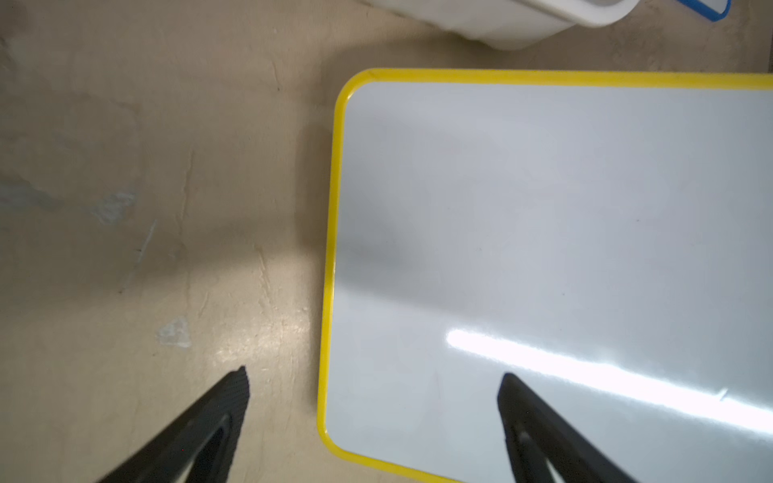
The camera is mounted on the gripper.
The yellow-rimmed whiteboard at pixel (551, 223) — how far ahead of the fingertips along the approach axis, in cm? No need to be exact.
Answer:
Approx. 6 cm
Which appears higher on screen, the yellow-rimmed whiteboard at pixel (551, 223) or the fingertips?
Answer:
The yellow-rimmed whiteboard at pixel (551, 223)
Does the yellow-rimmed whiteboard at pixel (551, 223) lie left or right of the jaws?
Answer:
Right
